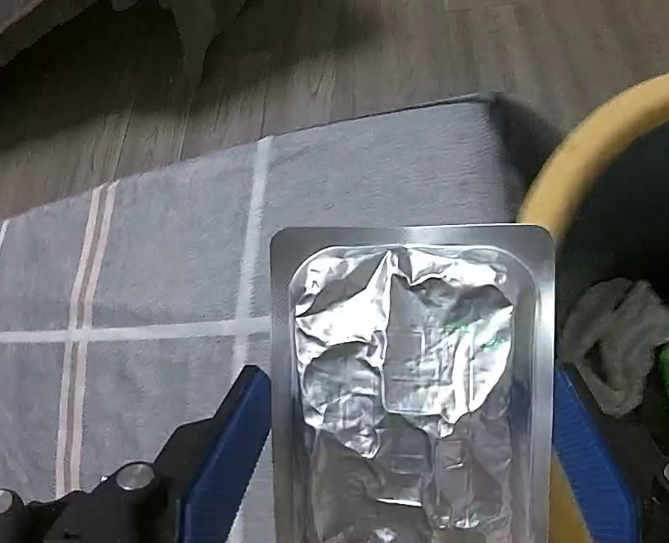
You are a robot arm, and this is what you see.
- How much distance lies between the point at <199, 278> and the point at <204, 146>, point to point (mm)? Format: JSON
- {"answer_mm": 407}
- How much distance lies between the point at <505, 426> and the point at <397, 55>, point to point (mm)? Format: JSON
- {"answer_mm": 559}
- How much distance lies between the point at <637, 144> and the point at <184, 464>, point to point (mm)? Format: JSON
- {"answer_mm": 212}
- What is the distance between the camera and the point at <204, 146> (mm)? Format: JSON
- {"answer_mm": 631}
- Which is closer to where the photo was taken from, the point at <505, 426> or the point at <184, 464>? Format: JSON
- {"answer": "point at <184, 464>"}
- Guess how far the point at <637, 144> is from the lens. Report lengths in mm. Format: JSON
- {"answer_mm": 191}
- How far into the scene is the point at <397, 55>, counting from the camera (mm)? Format: JSON
- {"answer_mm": 584}
- closest to cam between the point at <199, 278> and the point at <203, 99>? Format: JSON
- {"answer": "point at <199, 278>"}
